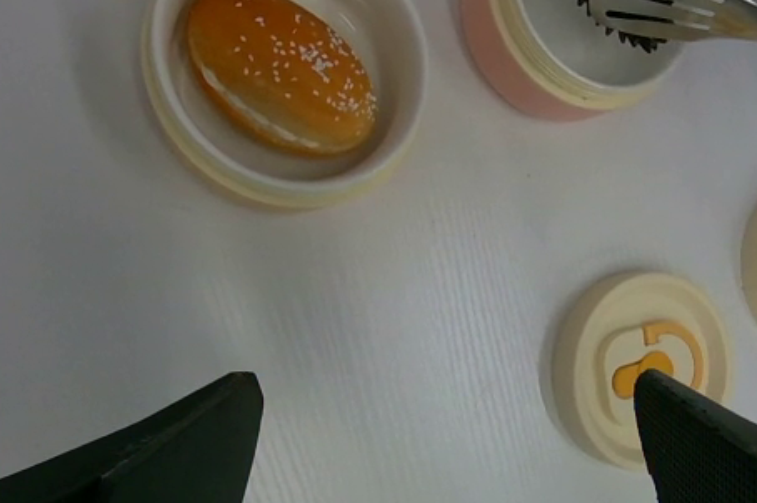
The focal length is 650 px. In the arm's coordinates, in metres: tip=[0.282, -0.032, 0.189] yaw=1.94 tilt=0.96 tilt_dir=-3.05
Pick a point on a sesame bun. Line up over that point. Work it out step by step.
Sesame bun: pixel (270, 62)
Going straight down, the gripper lands at: (309, 357)
Gap right in the picture ≈ -0.027 m
Gap up in the picture ≈ 0.114 m
Picture right, in the arm's axes = (cos(yaw), sin(yaw)) = (cos(1.94), sin(1.94)) = (-0.361, 0.933)
Picture up, in the arm's axes = (-sin(yaw), cos(yaw)) = (-0.933, -0.361)
Move = gap right × picture right + gap up × picture up = -0.027 × (-0.361, 0.933) + 0.114 × (-0.933, -0.361) = (-0.097, -0.066) m
New position = tip + move = (0.282, -0.032) + (-0.097, -0.066) = (0.185, -0.098) m
Length of the move = √((-0.097)² + (-0.066)²) = 0.117 m
Lined up before moving (within 0.02 m)? 0.117 ≥ 0.02, so no
